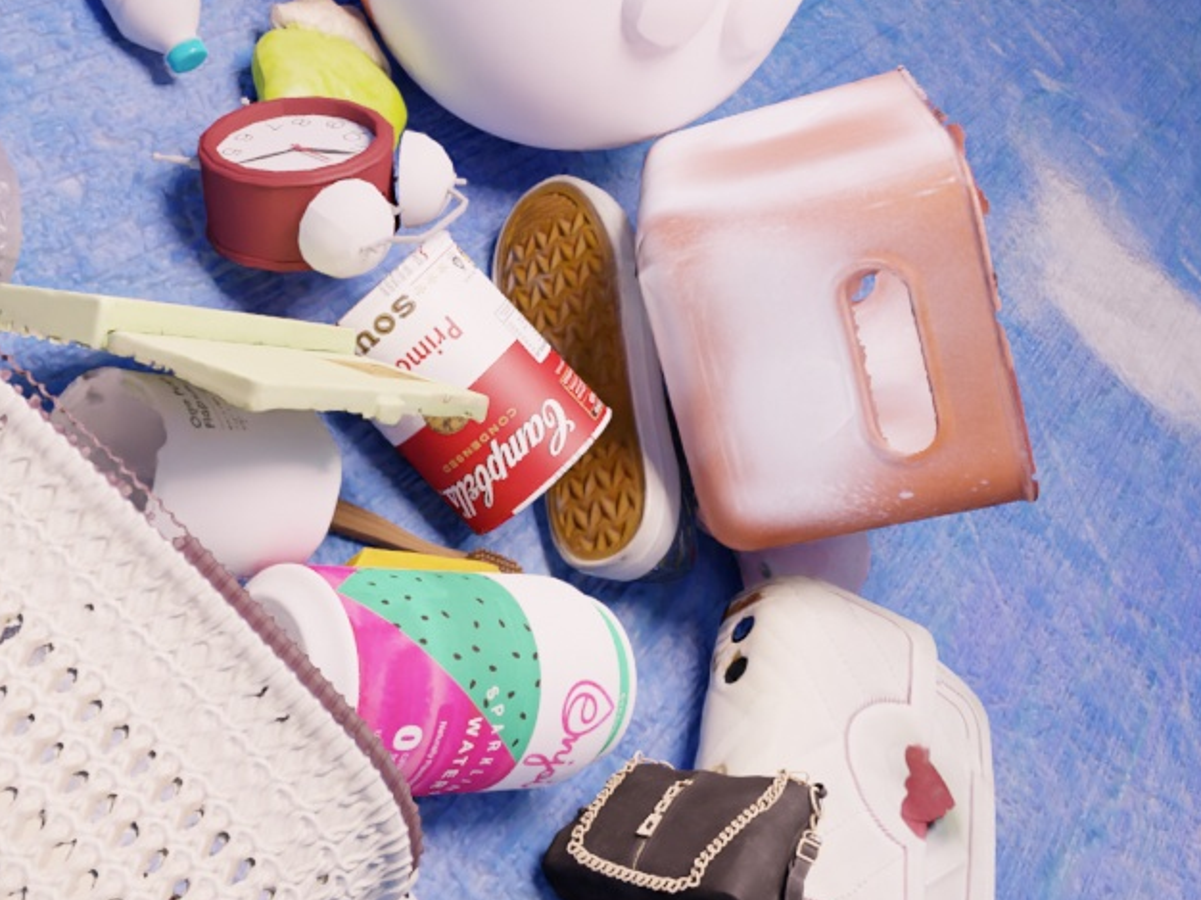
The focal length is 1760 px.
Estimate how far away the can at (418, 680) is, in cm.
70.1
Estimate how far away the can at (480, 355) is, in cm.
81.5
